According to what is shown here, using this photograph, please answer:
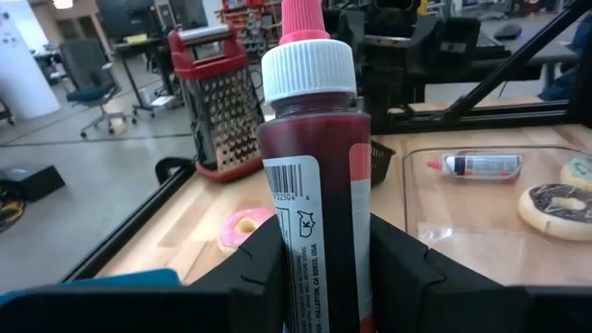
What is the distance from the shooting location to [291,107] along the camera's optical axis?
0.258 ft

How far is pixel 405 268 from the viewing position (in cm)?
6.7

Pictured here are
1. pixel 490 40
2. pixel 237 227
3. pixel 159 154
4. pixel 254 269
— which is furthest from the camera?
pixel 159 154

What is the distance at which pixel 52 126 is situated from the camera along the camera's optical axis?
449.1cm

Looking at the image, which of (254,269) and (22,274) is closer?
(254,269)

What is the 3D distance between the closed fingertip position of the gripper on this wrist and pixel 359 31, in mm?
269

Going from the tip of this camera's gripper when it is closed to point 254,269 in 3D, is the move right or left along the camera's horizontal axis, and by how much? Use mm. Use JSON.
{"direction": "left", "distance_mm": 19}

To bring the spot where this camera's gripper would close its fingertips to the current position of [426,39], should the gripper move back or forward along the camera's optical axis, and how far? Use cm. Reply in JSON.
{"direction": "forward", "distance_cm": 20.4}

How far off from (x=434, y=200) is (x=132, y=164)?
10.208ft

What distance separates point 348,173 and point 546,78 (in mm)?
910

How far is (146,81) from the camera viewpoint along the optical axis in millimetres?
4319

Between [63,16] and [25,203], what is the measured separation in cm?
333.1

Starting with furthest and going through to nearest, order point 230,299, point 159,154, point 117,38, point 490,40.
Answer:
point 117,38
point 159,154
point 490,40
point 230,299

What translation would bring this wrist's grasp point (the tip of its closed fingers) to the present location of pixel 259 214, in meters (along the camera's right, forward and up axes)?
(-0.063, 0.294, -0.041)

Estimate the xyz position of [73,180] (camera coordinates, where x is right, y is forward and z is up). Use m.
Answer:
(-2.123, 2.793, -0.110)

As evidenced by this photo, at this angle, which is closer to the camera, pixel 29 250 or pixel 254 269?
pixel 254 269

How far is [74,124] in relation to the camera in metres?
4.427

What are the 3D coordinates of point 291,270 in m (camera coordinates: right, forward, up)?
(-0.002, 0.078, -0.027)

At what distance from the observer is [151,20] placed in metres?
3.730

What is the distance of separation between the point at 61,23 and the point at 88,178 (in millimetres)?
3141

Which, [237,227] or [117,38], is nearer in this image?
[237,227]

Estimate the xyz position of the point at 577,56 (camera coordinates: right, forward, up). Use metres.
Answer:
(0.491, 0.522, 0.197)

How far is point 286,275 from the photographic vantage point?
3.15 inches

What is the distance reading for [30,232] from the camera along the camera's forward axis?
2.141 meters

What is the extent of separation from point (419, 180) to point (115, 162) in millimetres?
3312

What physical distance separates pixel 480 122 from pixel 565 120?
14.3cm

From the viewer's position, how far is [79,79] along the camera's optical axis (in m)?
3.635
